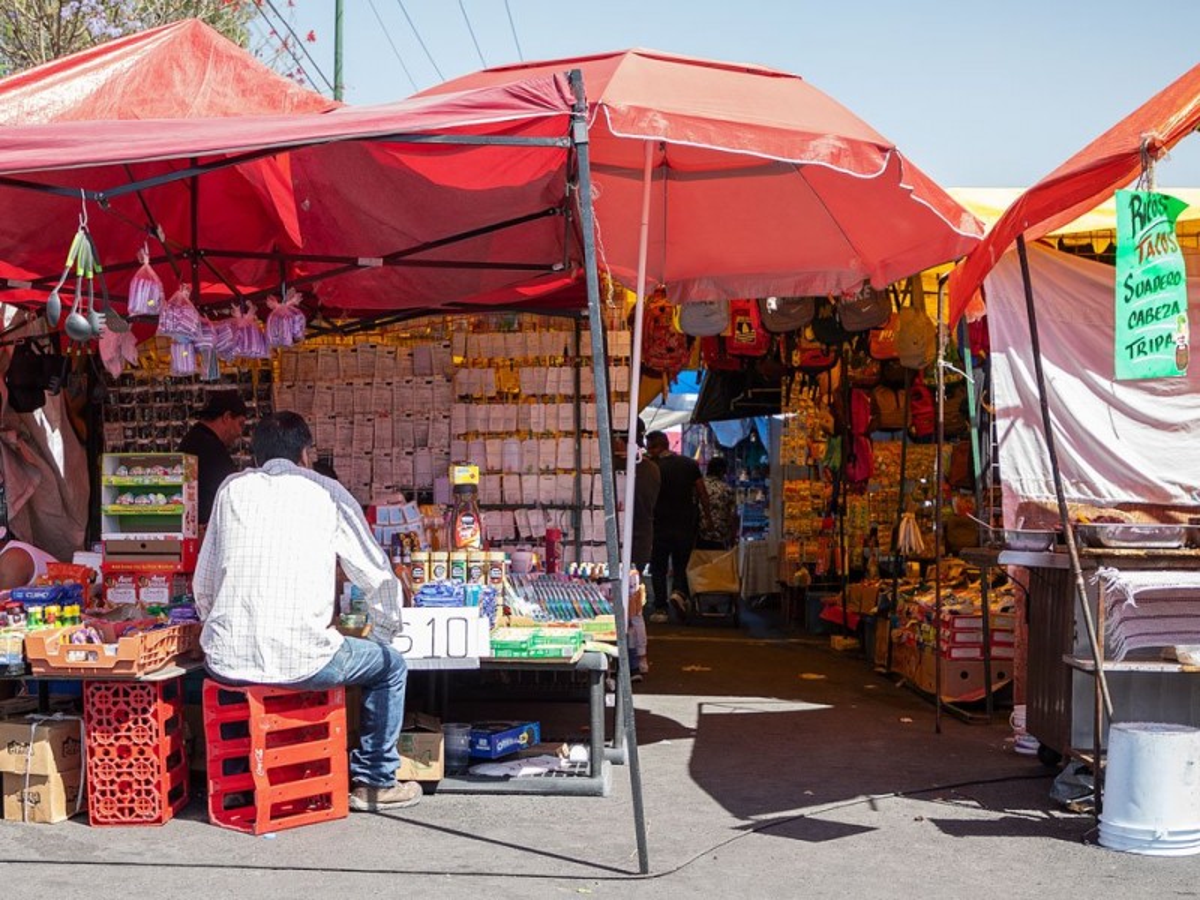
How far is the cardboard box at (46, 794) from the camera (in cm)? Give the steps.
Opposite edges: (0, 798), (82, 798)
Real size ~ 37.3 cm
Size in pixels = 82 - 0 = 82 px
Focal length ~ 1300 px
Distance = focal length * real size / size in pixels = 1300 * 37.3 / 82 = 591.3 cm
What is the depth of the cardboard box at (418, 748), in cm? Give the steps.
Opposite edges: (421, 713), (421, 783)
Real size ~ 34.1 cm
Size in pixels = 783 - 713 = 70 px
Distance = focal length * real size / size in pixels = 1300 * 34.1 / 70 = 633.3 cm
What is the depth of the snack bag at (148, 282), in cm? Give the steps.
Opposite edges: (145, 246), (145, 317)
Real size ~ 37.8 cm
Size in pixels = 317 - 246 = 71 px
Distance = focal length * real size / size in pixels = 1300 * 37.8 / 71 = 692.1 cm
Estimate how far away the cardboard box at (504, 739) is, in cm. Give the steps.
Opposite edges: (469, 743), (540, 739)
Real size ~ 37.1 cm
Size in pixels = sqrt((540 - 469)**2 + (743 - 739)**2) = 71 px
Distance = focal length * real size / size in pixels = 1300 * 37.1 / 71 = 679.3 cm
